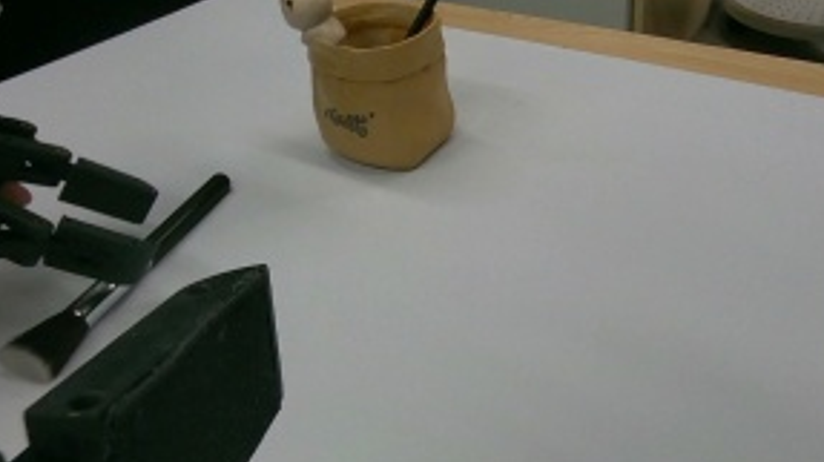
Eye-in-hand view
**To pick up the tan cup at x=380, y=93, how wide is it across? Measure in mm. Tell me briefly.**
Edge to edge, the tan cup at x=380, y=93 spans 75mm.

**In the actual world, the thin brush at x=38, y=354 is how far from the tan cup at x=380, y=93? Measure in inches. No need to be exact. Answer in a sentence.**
The direct distance between the thin brush at x=38, y=354 and the tan cup at x=380, y=93 works out to 8in.

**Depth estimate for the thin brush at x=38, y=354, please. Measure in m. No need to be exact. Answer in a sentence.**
Seen from the camera, the thin brush at x=38, y=354 lies at a depth of 0.26m.

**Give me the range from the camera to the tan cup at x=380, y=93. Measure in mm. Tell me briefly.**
The tan cup at x=380, y=93 sits 339mm from the camera.

